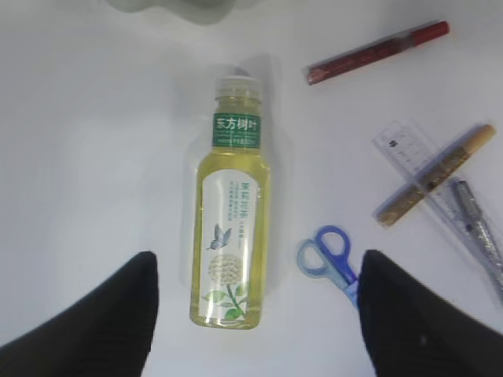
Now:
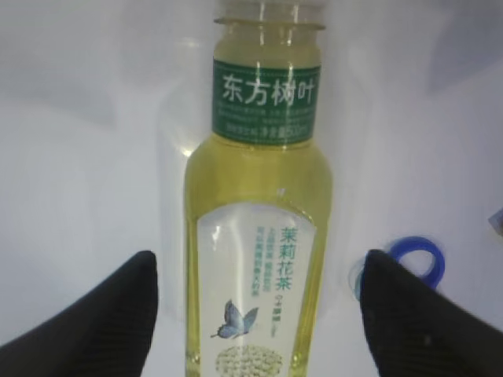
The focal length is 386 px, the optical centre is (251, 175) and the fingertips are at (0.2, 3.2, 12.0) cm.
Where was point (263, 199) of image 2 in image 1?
[233, 168]
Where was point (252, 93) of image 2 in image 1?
[229, 124]
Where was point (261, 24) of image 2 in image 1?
[232, 96]
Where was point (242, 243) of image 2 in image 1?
[223, 190]
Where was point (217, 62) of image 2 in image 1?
[214, 114]
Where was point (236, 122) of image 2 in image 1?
[222, 138]
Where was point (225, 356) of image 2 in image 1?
[214, 262]
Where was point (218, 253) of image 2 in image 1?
[211, 196]
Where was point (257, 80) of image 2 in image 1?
[231, 118]
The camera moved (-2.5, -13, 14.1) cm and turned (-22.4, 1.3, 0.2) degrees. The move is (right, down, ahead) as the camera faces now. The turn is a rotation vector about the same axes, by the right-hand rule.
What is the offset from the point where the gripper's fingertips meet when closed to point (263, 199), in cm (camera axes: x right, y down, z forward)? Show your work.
Same point in image 1: (233, 168)
Lens distortion: small
With the camera's turn undone = (233, 168) rotated by (22.4, -1.3, -0.2) degrees = (222, 8)
Disparity in y = 8 − 199 = -191 px
Pixels from centre = 8 − 175 = -167 px
Depth = (focal length × move down − pixels from centre × move ahead) / disparity = (386 × (-13) − (-167) × 14.1) / (-191) = (-5018 − (-2354.7)) / (-191) = -2663.3 / (-191) = 13.9 cm
Right of the camera = (x − centre x) × depth / focal length = (263 − 251) × 13.9 / 386 = 0.4 cm
Down from the camera = (y − centre y) × depth / focal length = (199 − 175) × 13.9 / 386 = 0.9 cm
Offset = (right, down, depth) − fingertips = (0.4, 0.9, 13.9) − (0.2, 3.2, 12.0) = (0.2, -2.3, 1.9) cm
Would the fingertips close on that exact spot? no
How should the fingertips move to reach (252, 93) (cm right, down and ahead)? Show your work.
Same point in image 1: (229, 124)
Lens distortion: small
With the camera's turn undone = (229, 124) rotated by (22.4, -1.3, -0.2) degrees = (216, -47)
Disparity in y = -47 − 93 = -140 px
Pixels from centre = -47 − 175 = -222 px
Depth = (focal length × move down − pixels from centre × move ahead) / disparity = (386 × (-13) − (-222) × 14.1) / (-140) = (-5018 − (-3130.2)) / (-140) = -1887.8 / (-140) = 13.5 cm
Right of the camera = (x − centre x) × depth / focal length = (252 − 251) × 13.5 / 386 = 0.0 cm
Down from the camera = (y − centre y) × depth / focal length = (93 − 175) × 13.5 / 386 = -2.9 cm
Offset = (right, down, depth) − fingertips = (0.0, -2.9, 13.5) − (0.2, 3.2, 12.0) = (-0.2, -6.1, 1.5) cm
Would the fingertips close on that exact spot? no
